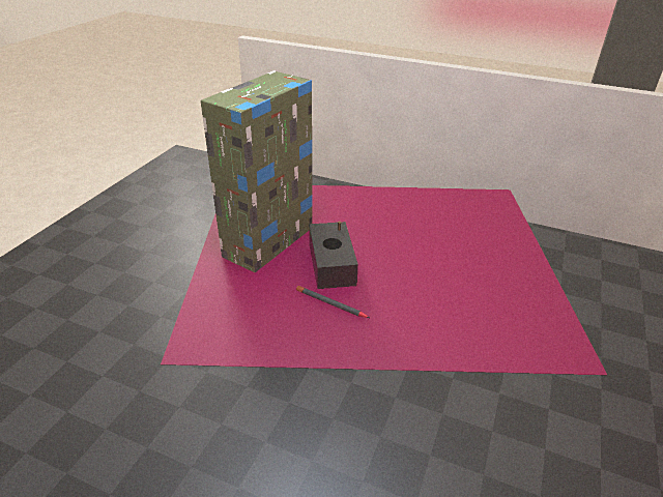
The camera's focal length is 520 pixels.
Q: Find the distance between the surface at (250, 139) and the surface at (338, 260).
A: 7.5 in
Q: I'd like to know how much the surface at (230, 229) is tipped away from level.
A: 90°
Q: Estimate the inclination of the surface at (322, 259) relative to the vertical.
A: 89°
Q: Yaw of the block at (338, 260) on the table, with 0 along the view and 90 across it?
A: 9°
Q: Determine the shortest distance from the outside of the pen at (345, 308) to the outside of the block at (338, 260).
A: 0.5 in
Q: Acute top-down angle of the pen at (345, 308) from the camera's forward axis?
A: 60°
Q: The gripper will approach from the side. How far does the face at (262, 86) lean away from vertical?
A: 90°
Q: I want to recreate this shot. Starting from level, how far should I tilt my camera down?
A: 36°
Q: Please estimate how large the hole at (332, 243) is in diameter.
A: 1.1 in
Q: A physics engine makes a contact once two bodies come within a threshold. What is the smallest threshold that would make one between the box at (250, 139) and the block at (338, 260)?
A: 0.8 in
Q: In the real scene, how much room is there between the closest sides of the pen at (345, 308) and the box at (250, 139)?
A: 2.7 in
